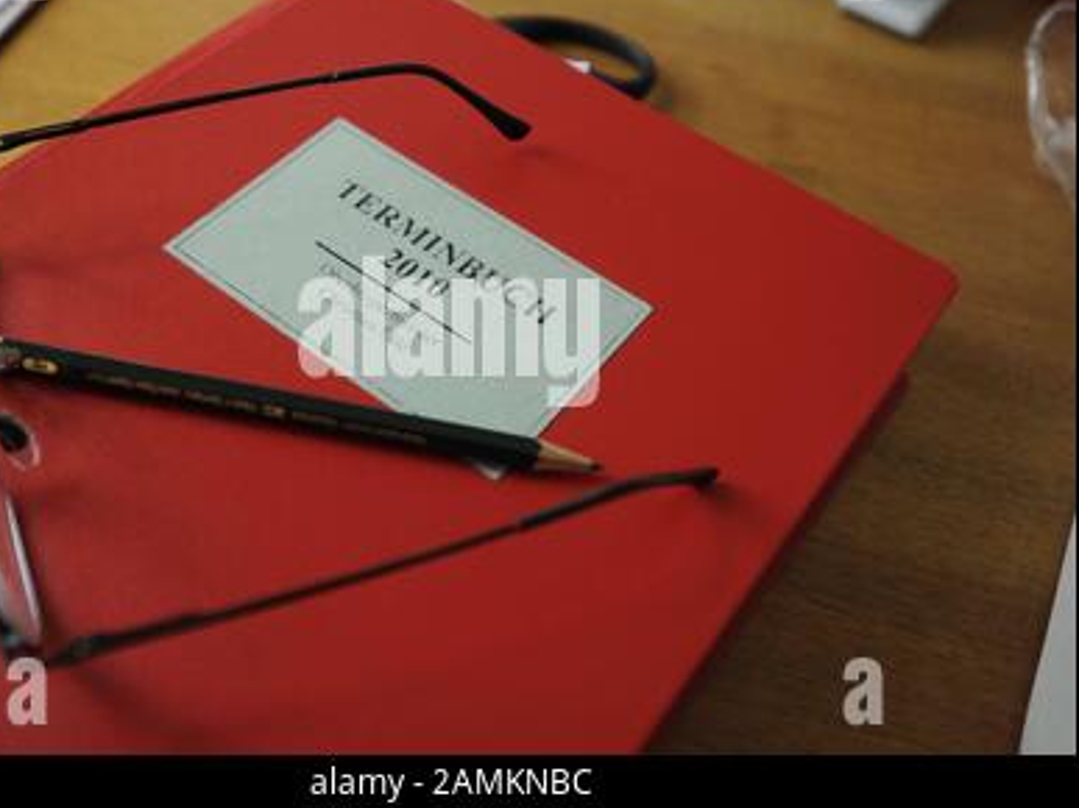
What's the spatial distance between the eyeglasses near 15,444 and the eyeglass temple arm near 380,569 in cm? 7.5 centimetres
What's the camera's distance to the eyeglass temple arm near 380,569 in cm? 31.6 centimetres
